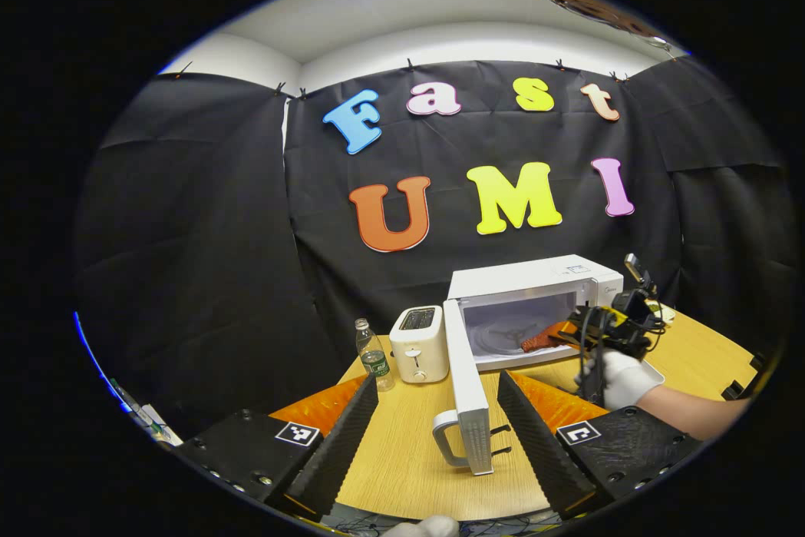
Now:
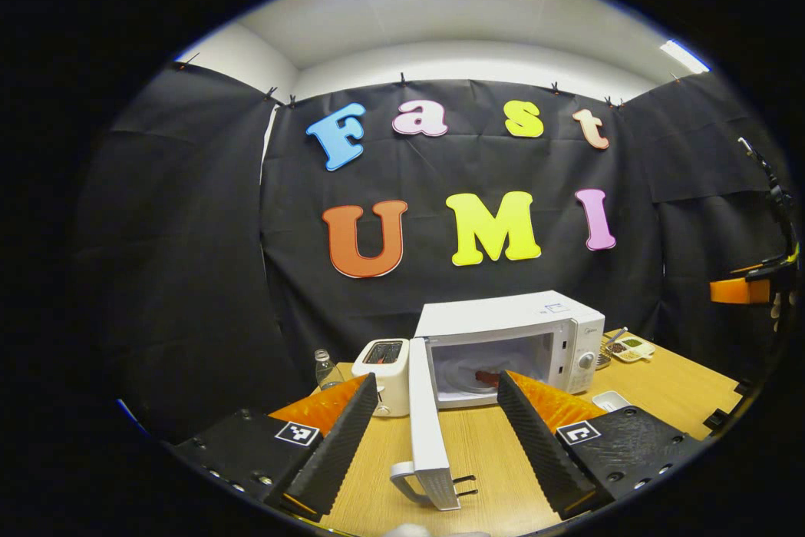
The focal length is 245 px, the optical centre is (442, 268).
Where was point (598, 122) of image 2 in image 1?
[606, 95]
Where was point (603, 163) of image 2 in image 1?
[615, 133]
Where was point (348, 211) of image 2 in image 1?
[373, 190]
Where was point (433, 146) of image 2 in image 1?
[450, 124]
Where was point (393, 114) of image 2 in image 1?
[406, 97]
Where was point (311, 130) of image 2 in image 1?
[327, 118]
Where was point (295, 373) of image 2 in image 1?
[332, 349]
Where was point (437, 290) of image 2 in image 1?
[464, 258]
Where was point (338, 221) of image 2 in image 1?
[364, 200]
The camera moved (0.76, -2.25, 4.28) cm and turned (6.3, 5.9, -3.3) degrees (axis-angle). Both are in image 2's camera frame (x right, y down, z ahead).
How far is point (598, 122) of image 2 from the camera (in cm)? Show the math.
In image 1: (606, 95)
Lens distortion: too large to triangulate
Depth by eye ≈ 85.0 cm
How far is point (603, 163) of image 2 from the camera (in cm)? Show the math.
In image 1: (615, 133)
Lens distortion: too large to triangulate
Depth by eye ≈ 85.0 cm
